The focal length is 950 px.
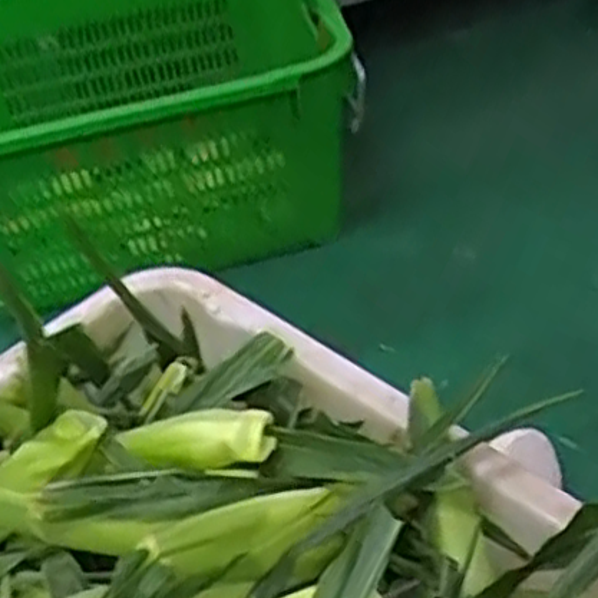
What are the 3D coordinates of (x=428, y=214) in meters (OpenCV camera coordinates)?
(0.190, -0.124, 1.404)

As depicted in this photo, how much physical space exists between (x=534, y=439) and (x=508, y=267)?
0.440m

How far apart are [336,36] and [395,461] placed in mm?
770

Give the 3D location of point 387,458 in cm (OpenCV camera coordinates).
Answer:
(5.7, 10.2, 60.2)

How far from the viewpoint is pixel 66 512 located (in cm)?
58.6

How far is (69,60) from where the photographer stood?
1.533m

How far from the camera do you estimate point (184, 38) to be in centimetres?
151.6

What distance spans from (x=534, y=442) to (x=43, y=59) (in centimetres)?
99.1

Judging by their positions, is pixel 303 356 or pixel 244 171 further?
pixel 244 171

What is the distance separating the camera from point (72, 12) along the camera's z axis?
58.38 inches

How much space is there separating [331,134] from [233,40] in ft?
1.029

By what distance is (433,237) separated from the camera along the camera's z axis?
4.677 feet

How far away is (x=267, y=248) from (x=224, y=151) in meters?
0.199

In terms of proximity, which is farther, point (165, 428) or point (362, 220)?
point (362, 220)

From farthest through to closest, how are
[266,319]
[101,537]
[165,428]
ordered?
[266,319], [165,428], [101,537]

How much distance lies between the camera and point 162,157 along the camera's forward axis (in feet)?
4.142

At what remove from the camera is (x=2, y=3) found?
147.2cm

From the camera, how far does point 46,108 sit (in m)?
1.578

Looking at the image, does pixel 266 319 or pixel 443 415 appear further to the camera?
pixel 266 319

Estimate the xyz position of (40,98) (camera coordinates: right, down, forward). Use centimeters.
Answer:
(-41.8, -32.3, 156.7)

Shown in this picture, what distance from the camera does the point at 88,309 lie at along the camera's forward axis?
0.785 meters

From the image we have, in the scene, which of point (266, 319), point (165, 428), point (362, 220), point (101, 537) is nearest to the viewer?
point (101, 537)

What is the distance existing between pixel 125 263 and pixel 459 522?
84.4 centimetres
